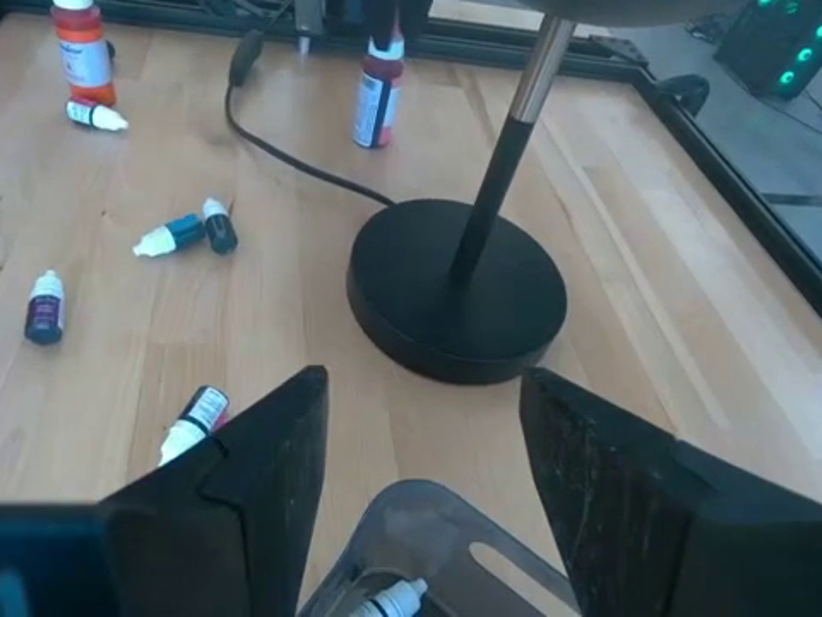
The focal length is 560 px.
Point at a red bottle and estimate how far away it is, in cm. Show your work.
Pixel: (382, 65)
Endpoints: (370, 146), (385, 51)
Apparent size = √((385 − 370)² + (146 − 51)²) = 96 px
True size ≈ 7.9 cm
Distance from the camera = focal length × true size ÷ apparent size = 560 × 7.9 ÷ 96 = 46.1 cm
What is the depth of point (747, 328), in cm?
43.0
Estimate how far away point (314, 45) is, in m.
0.602
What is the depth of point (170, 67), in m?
0.531
